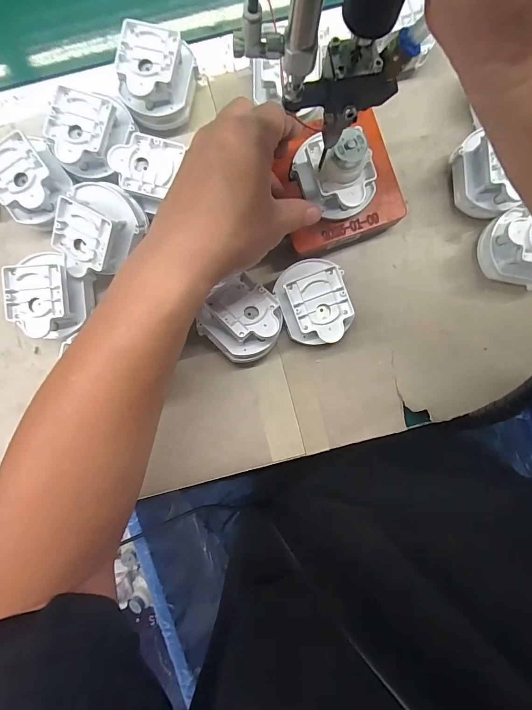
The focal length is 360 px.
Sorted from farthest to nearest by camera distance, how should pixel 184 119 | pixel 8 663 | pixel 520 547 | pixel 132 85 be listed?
pixel 184 119 → pixel 132 85 → pixel 520 547 → pixel 8 663

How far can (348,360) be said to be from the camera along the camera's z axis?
32.9cm

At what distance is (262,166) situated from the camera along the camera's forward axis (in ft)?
0.68

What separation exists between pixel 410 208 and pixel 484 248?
7.2 centimetres

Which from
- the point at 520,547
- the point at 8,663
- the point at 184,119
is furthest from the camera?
the point at 184,119

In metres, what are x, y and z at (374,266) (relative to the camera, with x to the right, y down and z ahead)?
(0.101, -0.082, 0.331)

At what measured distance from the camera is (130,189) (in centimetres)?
27.9

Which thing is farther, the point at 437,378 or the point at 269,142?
the point at 437,378

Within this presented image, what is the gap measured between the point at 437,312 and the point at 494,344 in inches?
2.34

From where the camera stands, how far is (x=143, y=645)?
23.76 inches

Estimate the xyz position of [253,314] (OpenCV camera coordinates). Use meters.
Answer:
(-0.010, -0.032, 0.282)

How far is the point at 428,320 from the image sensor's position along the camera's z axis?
0.33 meters

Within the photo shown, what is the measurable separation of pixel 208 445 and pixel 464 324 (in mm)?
260

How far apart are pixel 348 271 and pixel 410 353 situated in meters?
0.09

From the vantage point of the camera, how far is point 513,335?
1.059 ft

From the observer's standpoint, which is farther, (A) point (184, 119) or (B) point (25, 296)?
(A) point (184, 119)

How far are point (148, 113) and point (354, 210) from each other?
0.19 meters

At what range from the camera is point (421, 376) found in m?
0.33

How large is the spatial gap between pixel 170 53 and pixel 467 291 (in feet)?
1.03

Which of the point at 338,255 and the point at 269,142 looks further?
the point at 338,255

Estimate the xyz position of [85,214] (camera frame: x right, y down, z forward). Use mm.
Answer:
(-136, -106, 269)

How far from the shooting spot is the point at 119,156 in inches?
10.88

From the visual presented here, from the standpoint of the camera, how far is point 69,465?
0.20 meters
